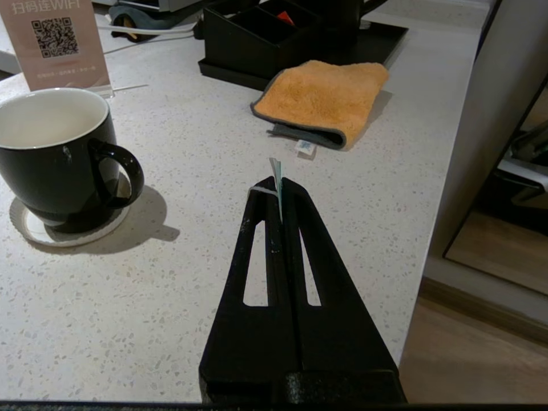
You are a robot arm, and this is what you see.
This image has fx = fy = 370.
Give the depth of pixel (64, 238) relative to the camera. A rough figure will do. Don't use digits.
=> twelve inches
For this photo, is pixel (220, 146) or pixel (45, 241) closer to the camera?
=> pixel (45, 241)
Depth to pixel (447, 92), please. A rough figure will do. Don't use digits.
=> twenty-two inches
